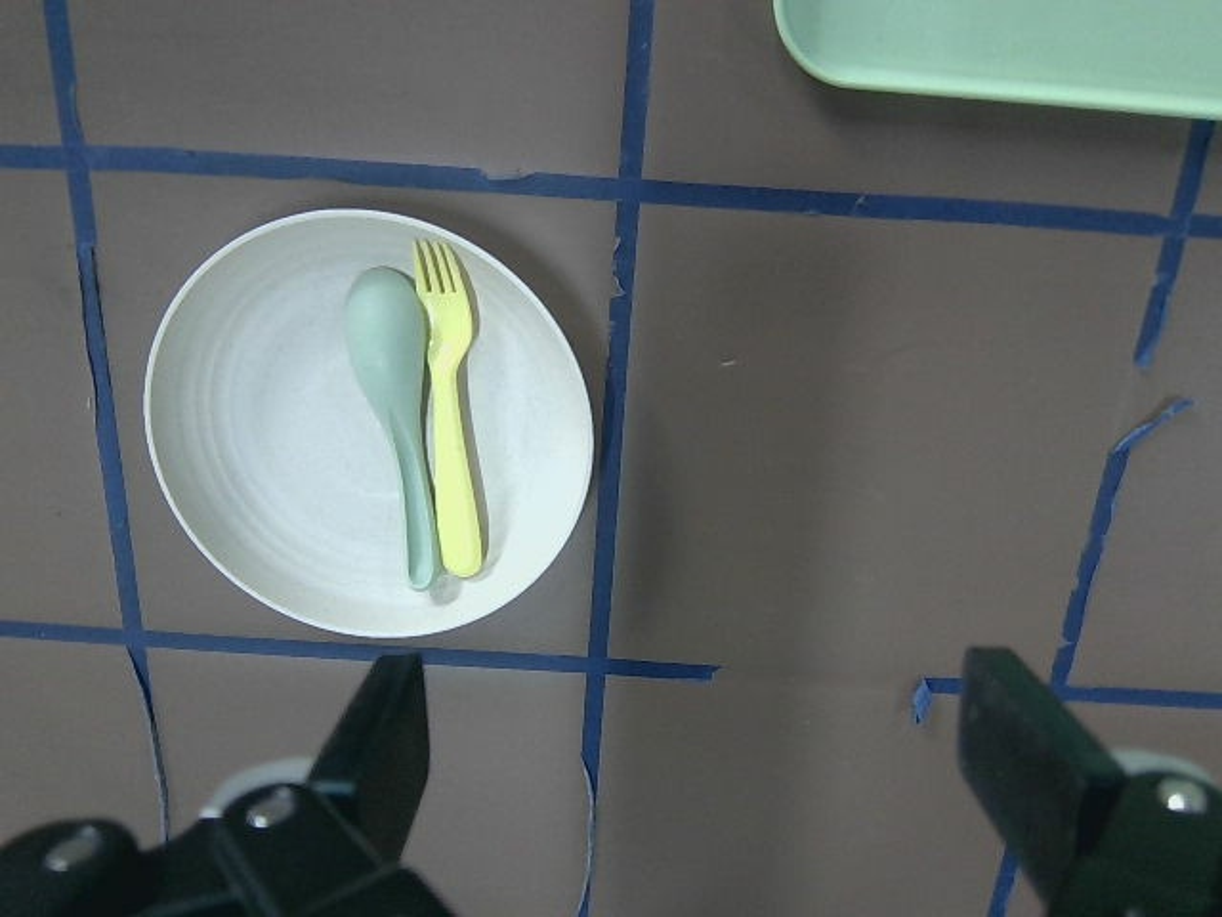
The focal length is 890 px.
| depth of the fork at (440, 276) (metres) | 0.385 |
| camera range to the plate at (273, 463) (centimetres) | 42.3 |
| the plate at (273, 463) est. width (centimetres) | 19.8 |
